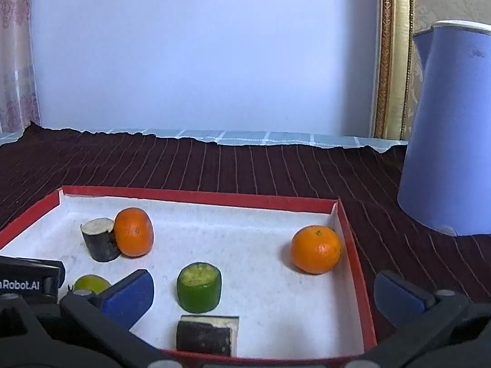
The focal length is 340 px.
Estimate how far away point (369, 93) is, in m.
0.810
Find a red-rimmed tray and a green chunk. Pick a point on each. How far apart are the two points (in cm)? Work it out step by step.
Red-rimmed tray: pixel (354, 265), depth ≈ 23.7 cm
Green chunk: pixel (199, 287), depth ≈ 21.7 cm
Offset across the image ≈ 11.0 cm
Depth offset = 23.7 - 21.7 = 2.0 cm
Straight-line distance = √(offset across the image² + depth offset²) = √(11.0² + 2.0²) = 11.2 cm
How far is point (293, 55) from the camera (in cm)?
81.8
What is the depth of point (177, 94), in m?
0.933
